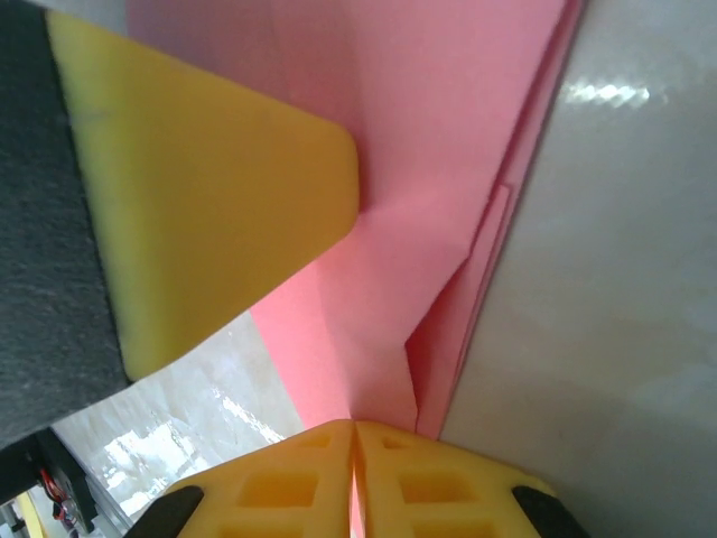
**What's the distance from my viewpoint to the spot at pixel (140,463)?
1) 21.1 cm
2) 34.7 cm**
1

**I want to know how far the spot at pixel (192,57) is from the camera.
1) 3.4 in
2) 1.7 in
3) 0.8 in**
1

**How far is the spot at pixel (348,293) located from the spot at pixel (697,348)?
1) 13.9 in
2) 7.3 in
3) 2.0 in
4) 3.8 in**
3

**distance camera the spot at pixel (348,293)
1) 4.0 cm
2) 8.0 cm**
2

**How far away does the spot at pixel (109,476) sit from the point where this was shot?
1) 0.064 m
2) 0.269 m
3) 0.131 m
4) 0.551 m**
2

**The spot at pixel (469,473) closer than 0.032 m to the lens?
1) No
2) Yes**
1

